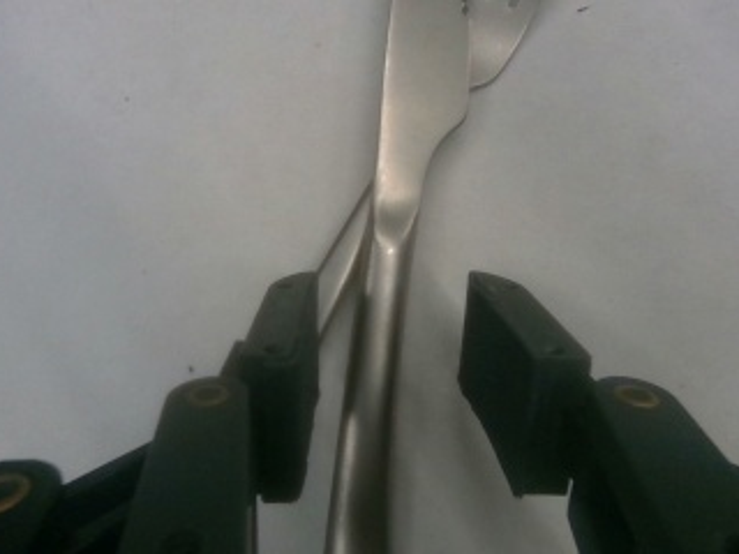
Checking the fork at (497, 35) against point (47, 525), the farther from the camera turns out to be the fork at (497, 35).
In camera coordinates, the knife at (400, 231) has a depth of 11.7 centimetres.
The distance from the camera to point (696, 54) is 12.7 centimetres.
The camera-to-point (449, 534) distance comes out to 11.4 centimetres.
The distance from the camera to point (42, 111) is 13.1 centimetres.
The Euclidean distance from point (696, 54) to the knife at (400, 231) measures 8.7 centimetres.
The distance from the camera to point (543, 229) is 12.3 centimetres.
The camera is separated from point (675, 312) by 11.9 centimetres.
